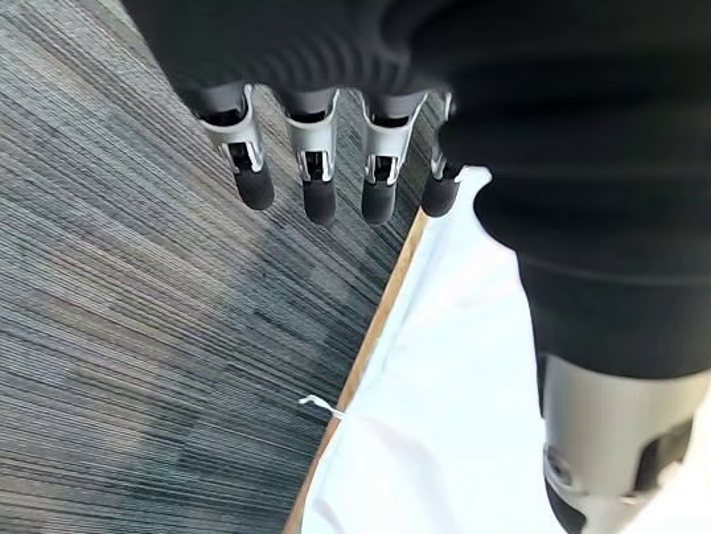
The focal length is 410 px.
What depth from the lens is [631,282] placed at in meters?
0.067

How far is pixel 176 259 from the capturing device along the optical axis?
0.639 metres

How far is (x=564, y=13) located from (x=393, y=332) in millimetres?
377

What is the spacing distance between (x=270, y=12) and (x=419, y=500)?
33.8 centimetres

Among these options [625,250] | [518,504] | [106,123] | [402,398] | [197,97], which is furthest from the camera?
[106,123]

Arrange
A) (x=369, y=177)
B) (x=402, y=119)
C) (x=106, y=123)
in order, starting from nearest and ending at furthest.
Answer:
1. (x=402, y=119)
2. (x=369, y=177)
3. (x=106, y=123)

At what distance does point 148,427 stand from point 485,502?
0.523 metres

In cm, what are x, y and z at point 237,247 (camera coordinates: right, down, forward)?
(-19.5, -3.1, 69.9)

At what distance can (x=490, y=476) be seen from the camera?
299 mm

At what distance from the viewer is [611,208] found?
0.206 ft

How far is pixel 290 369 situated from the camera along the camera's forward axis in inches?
30.16

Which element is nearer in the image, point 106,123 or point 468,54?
point 468,54

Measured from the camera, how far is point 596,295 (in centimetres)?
7.1

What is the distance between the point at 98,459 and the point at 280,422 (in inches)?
11.26

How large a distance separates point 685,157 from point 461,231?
38.4 centimetres

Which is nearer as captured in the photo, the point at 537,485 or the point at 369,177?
the point at 369,177

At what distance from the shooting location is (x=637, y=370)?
74mm

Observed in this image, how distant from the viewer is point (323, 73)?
85 mm

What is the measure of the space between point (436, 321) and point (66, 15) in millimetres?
583

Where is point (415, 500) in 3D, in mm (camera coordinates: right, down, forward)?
(48, 188, 315)

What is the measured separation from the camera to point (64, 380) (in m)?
0.550

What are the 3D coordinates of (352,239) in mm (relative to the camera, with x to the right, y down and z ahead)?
(-7, -55, 854)

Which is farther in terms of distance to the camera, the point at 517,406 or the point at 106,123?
the point at 106,123
